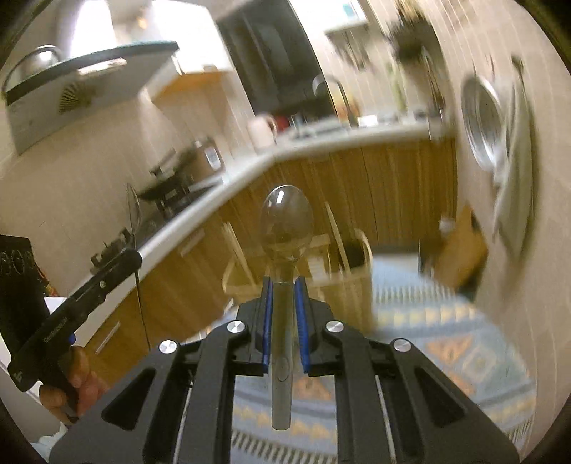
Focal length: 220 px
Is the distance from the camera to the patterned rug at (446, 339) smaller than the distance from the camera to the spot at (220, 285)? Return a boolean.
True

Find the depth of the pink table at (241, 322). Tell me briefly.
I can't answer that: there isn't a pink table in the photo.

